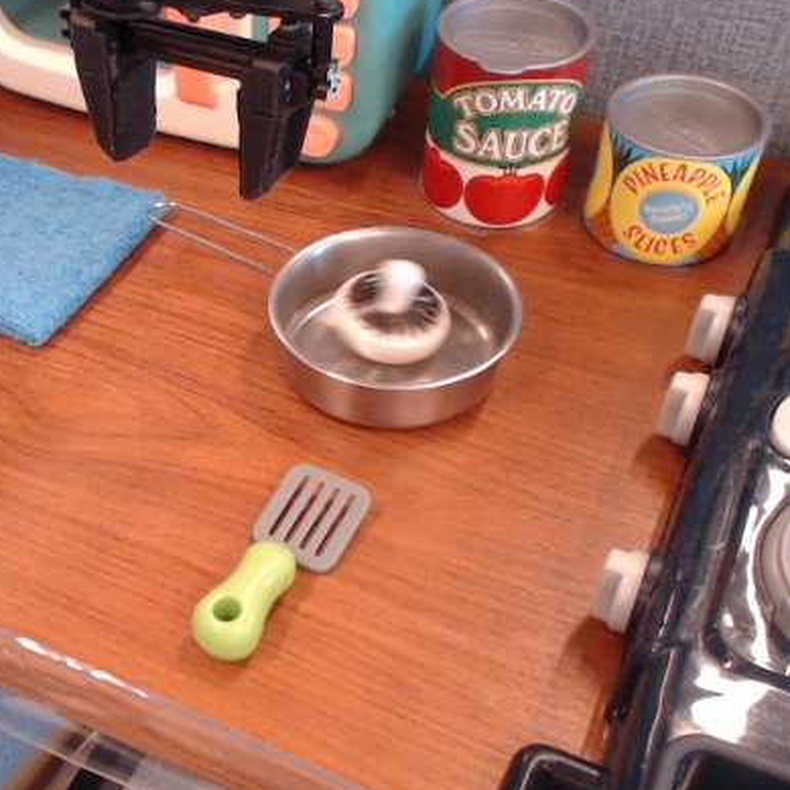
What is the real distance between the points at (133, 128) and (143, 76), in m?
0.019
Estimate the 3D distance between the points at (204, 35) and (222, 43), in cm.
0.9
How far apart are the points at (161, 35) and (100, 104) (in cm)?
3.4
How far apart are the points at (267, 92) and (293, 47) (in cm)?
1.6
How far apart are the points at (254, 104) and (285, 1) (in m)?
0.032
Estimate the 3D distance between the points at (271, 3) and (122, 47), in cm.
6.3
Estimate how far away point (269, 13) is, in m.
0.376
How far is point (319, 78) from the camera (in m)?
0.384
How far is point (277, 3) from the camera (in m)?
0.377
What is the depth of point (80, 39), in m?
0.412
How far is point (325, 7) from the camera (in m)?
0.375
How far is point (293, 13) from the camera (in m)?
0.373
